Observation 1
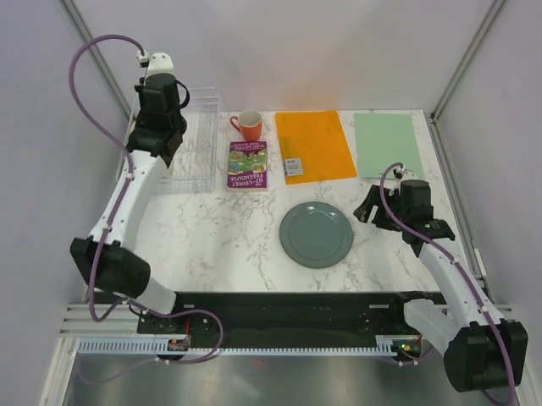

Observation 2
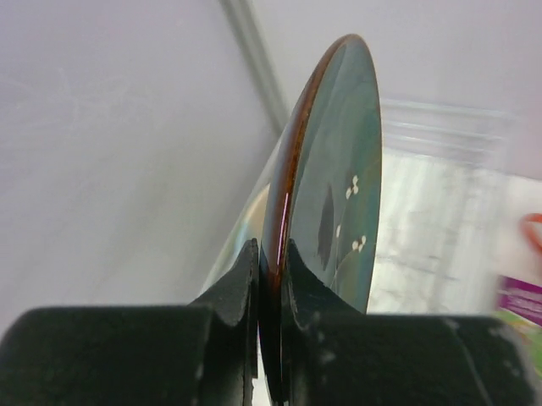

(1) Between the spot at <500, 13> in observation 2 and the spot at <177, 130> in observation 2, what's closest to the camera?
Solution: the spot at <500, 13> in observation 2
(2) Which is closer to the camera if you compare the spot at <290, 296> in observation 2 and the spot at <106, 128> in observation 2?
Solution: the spot at <290, 296> in observation 2
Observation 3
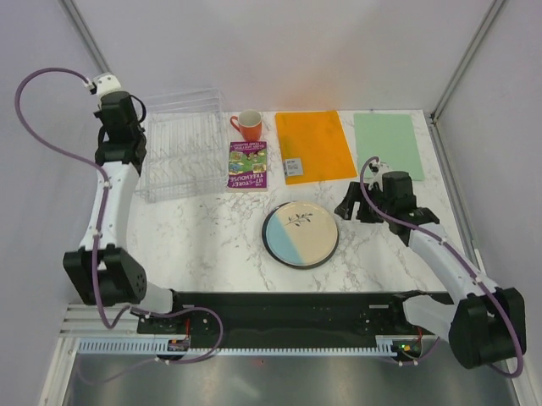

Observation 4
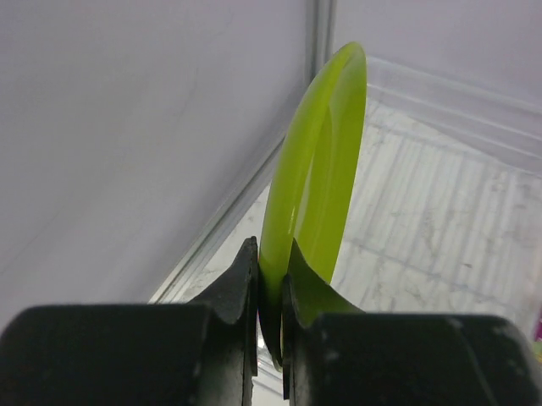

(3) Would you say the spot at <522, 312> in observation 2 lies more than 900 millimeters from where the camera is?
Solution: nope
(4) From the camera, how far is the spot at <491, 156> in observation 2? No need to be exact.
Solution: approx. 493 millimeters
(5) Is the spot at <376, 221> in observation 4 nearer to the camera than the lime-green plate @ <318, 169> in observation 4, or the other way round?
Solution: the lime-green plate @ <318, 169> in observation 4
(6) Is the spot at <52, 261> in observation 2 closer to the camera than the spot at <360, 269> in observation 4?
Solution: yep
